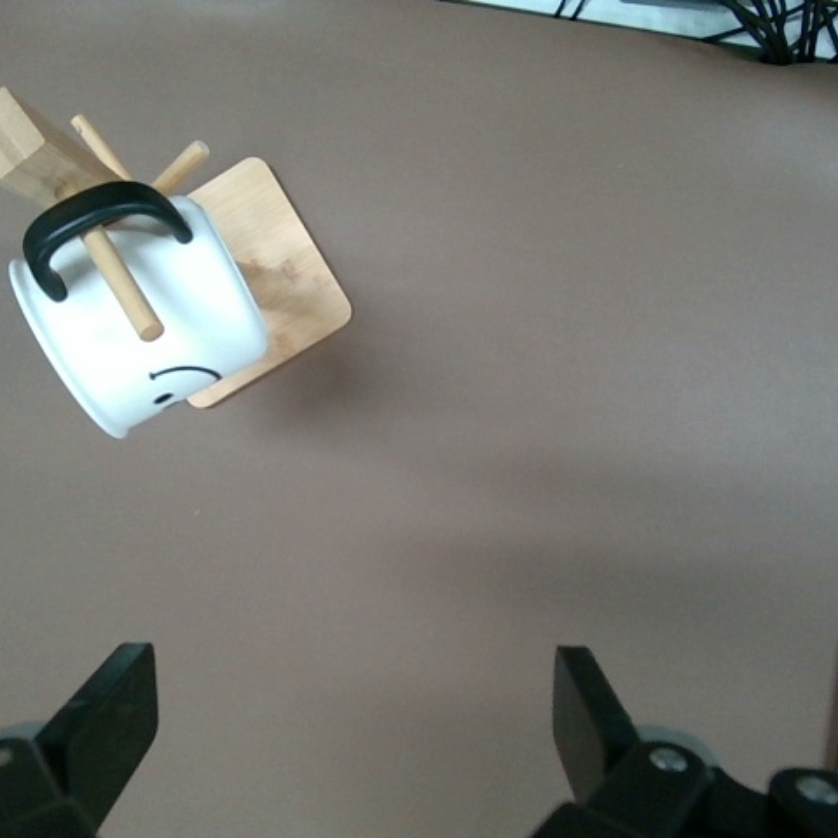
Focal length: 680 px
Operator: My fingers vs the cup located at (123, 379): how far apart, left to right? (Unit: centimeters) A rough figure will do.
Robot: 11 to the left
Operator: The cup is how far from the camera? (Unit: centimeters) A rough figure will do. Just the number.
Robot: 30
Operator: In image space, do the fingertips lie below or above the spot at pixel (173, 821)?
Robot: above
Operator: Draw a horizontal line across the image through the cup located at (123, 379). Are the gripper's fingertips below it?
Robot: yes
